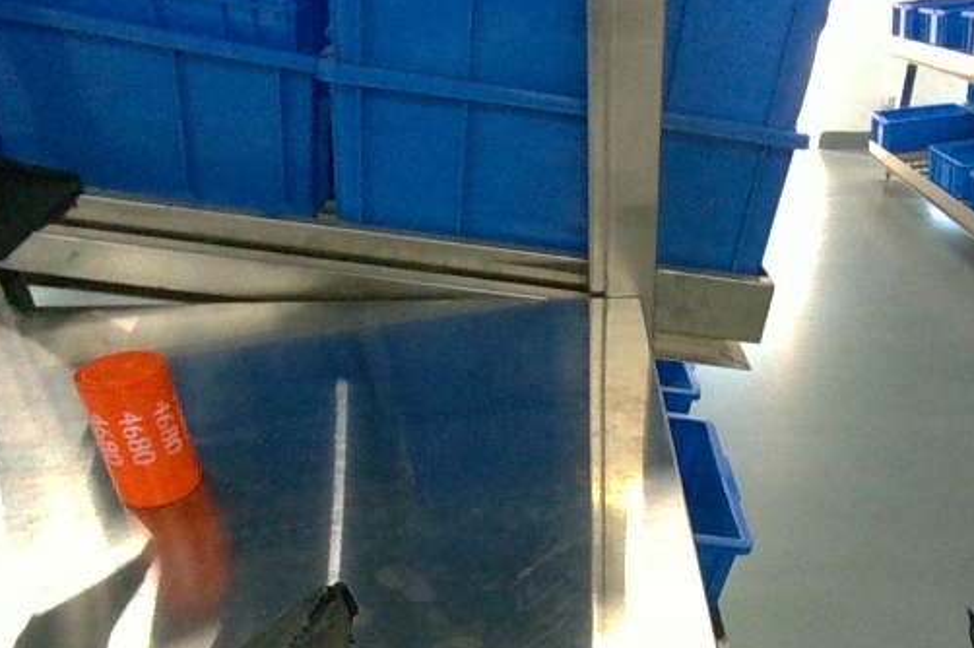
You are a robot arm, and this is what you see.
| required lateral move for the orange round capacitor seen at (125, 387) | Left |
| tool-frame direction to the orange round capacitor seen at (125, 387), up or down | Down |
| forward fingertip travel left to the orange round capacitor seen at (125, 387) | 0.306 metres |
